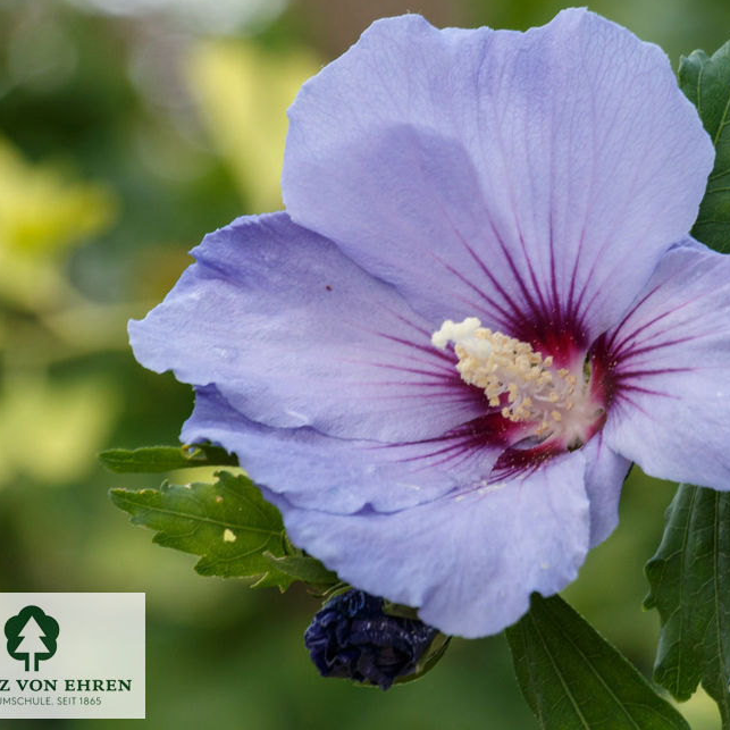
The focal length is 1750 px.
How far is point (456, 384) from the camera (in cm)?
23.9
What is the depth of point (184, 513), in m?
0.22
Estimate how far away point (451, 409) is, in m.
0.24
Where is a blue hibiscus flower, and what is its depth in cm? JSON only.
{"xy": [500, 315], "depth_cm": 24.0}
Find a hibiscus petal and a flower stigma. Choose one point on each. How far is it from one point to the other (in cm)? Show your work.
Hibiscus petal: pixel (502, 169), depth ≈ 22.6 cm
Flower stigma: pixel (525, 386), depth ≈ 23.4 cm
Gap in the image plane ≈ 2.9 cm
Depth gap = 23.4 - 22.6 = 0.8 cm
Straight-line distance = √(gap in the image plane² + depth gap²) = √(2.9² + 0.8²) = 3.0 cm
